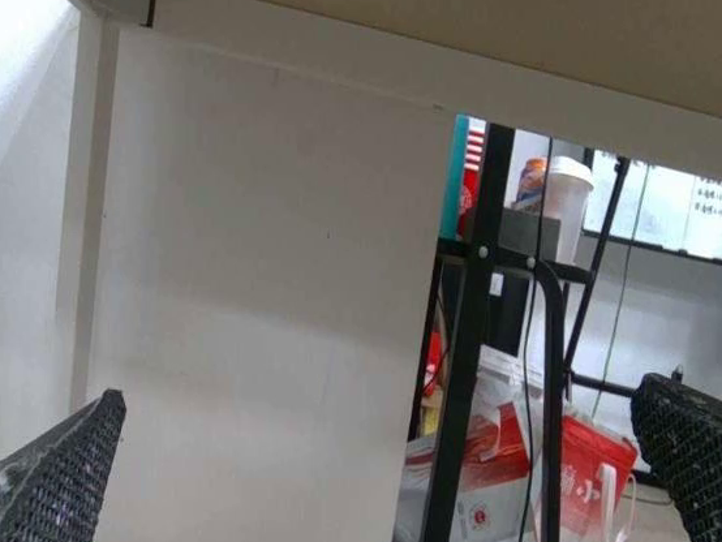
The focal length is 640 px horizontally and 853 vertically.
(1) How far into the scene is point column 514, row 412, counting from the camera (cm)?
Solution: Approximately 111 cm
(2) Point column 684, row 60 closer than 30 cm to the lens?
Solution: Nope
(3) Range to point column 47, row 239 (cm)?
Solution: Approximately 80 cm
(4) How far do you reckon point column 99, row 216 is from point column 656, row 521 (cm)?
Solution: Approximately 213 cm
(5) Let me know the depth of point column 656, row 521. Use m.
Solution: Approximately 2.26 m
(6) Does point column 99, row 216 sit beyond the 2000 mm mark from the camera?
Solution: Nope
